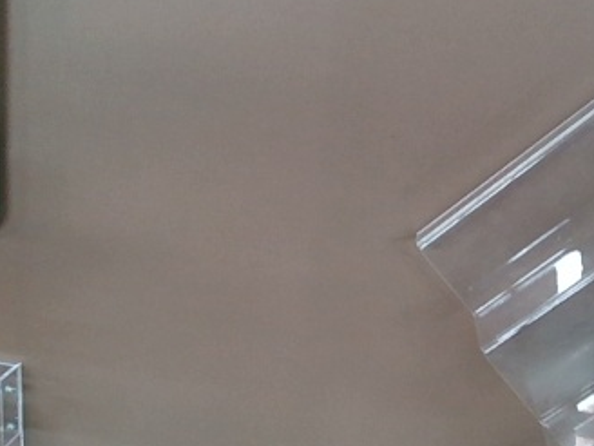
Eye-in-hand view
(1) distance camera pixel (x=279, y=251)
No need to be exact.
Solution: 61 centimetres.
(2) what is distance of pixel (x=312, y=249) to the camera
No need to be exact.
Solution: 60 centimetres.
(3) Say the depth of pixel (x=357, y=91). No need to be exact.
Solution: 56 centimetres.
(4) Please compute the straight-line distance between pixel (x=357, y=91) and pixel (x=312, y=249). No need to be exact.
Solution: 14 centimetres.
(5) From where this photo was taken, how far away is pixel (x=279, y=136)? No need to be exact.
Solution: 58 centimetres.
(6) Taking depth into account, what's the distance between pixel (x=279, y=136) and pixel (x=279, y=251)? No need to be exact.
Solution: 10 centimetres.
